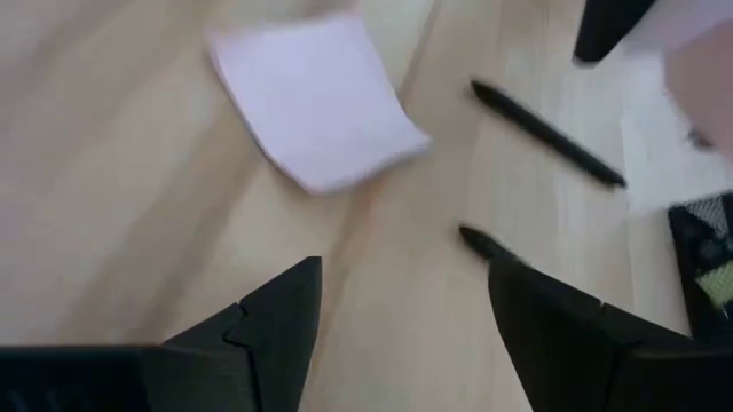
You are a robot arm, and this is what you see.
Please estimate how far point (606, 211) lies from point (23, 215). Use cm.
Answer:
Roughly 29.7 centimeters.
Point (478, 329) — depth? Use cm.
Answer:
Roughly 16.5 centimeters.
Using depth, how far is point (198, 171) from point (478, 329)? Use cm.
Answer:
Roughly 13.2 centimeters.
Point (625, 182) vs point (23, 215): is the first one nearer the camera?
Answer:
No.
